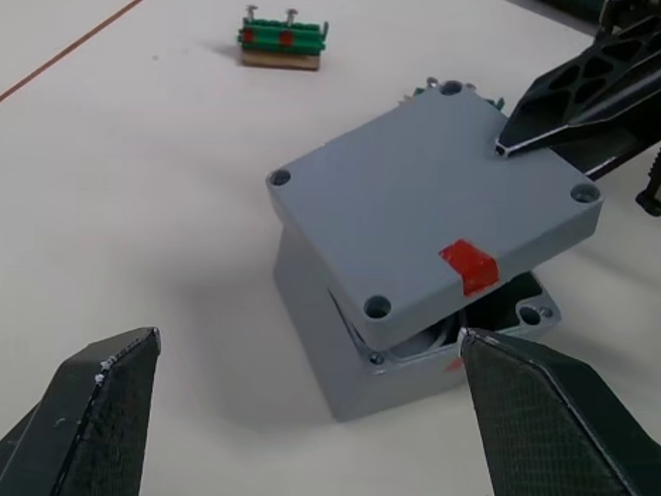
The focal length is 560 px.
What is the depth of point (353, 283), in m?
0.149
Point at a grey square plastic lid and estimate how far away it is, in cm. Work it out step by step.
Pixel: (415, 182)
Endpoints: (320, 267), (524, 154)
Span in the image = √((524 − 320)² + (267 − 154)²) = 233 px
True span ≈ 6.7 cm
Distance from the camera = focal length × true span ÷ span in the image = 560 × 6.7 ÷ 233 = 16.1 cm
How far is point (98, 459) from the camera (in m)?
0.066
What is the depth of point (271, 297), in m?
0.223
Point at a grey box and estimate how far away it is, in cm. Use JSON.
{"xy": [365, 380], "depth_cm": 17.2}
